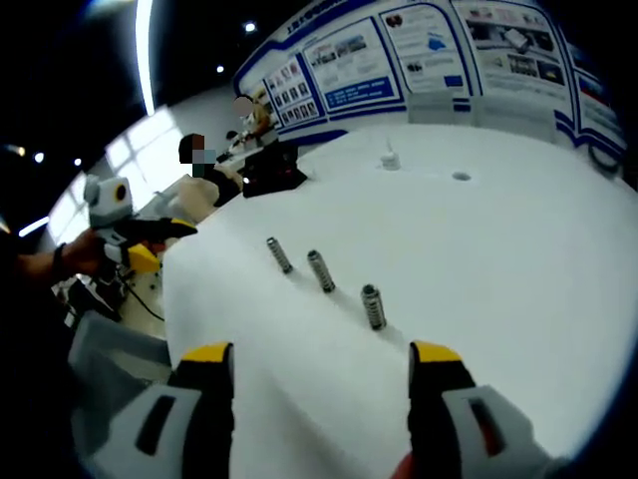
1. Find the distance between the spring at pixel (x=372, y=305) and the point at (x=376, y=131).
963 millimeters.
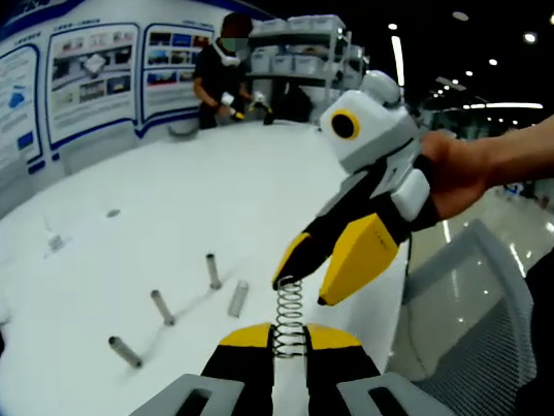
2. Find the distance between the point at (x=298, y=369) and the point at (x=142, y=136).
2417 millimeters.
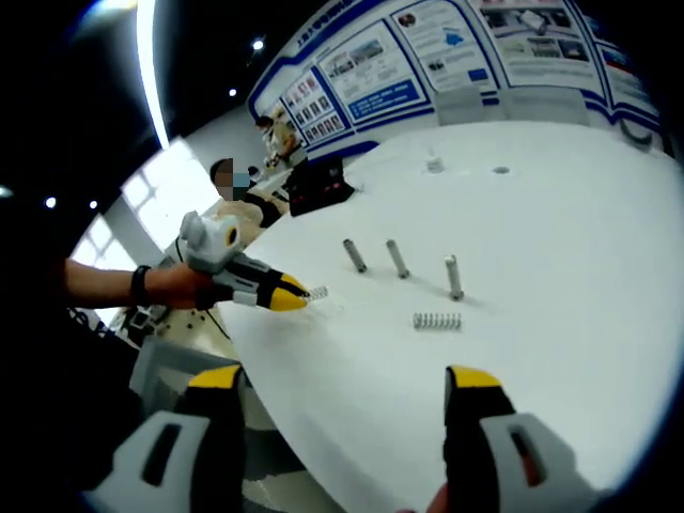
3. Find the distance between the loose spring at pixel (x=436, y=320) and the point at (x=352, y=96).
2873 millimeters.
